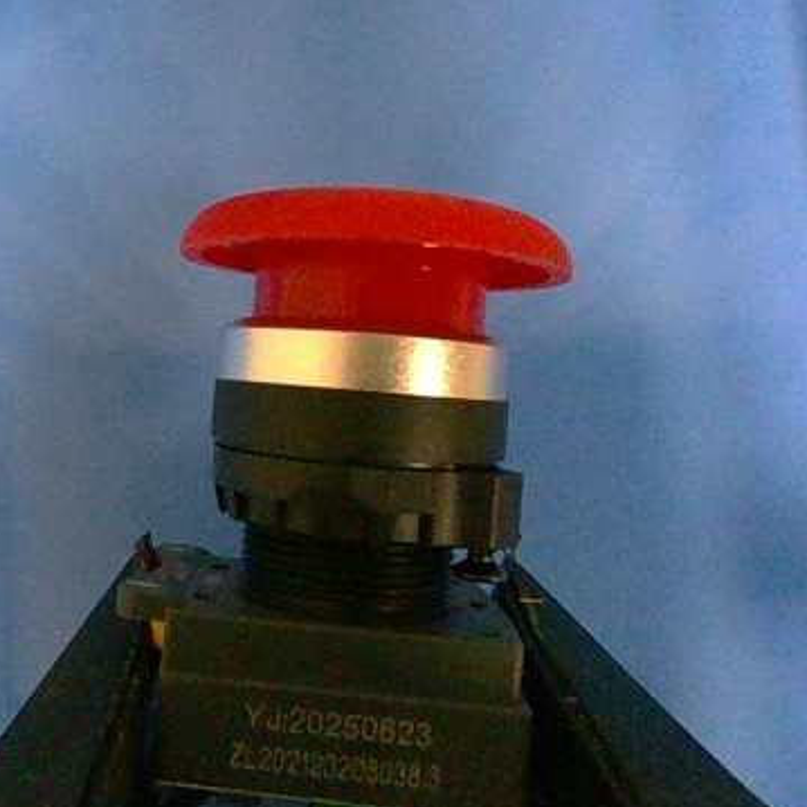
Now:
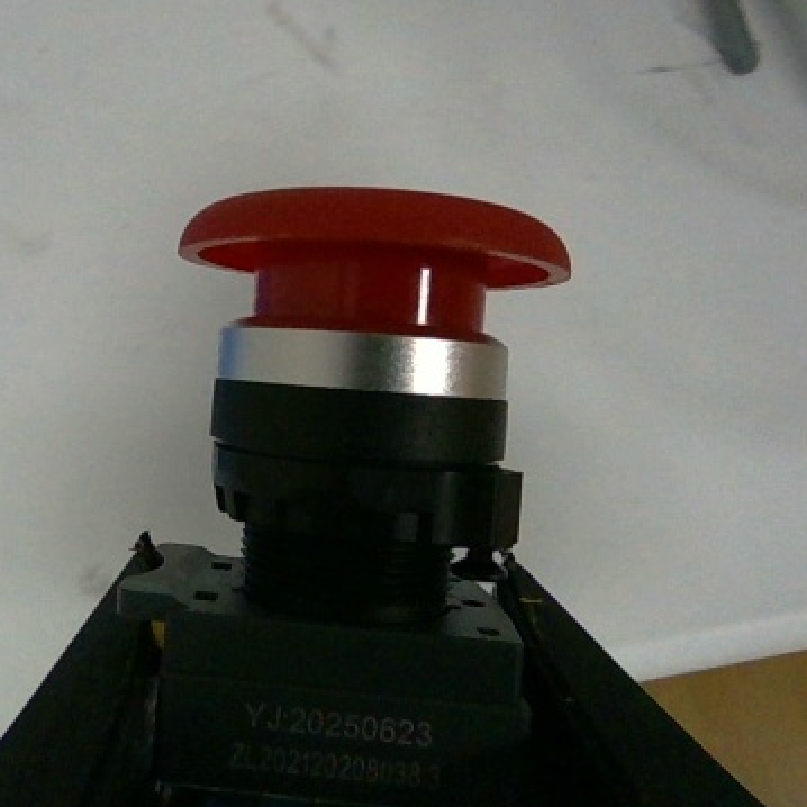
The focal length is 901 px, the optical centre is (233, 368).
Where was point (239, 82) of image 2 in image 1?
[602, 180]
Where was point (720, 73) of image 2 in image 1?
out of view
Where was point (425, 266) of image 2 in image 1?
moved
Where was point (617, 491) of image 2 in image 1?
out of view
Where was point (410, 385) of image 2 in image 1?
moved
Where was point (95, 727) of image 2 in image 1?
on the gripper
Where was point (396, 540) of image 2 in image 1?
on the gripper
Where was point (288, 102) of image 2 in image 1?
[728, 257]
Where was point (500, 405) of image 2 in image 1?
on the gripper
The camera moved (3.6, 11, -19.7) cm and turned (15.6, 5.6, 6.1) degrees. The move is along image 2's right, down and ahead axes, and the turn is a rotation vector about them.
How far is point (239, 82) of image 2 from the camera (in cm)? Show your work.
Match in image 1: (602, 180)
Lens distortion: small
Corrected for the turn = (602, 180) rotated by (-15.6, -5.6, -6.1) degrees = (487, 398)
Shift in y = 398 - 82 = 316 px
Pixels from centre = 398 - 368 = 30 px
Depth = (focal length * move down - pixels from centre * move ahead) / shift = (901 * 11 - 30 * (-19.7)) / 316 = (9911 - (-591)) / 316 = 10502 / 316 = 33.2 cm
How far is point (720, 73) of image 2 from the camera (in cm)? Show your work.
Match in image 1: out of view, so can't triangulate
Depth by eye: about 33.9 cm
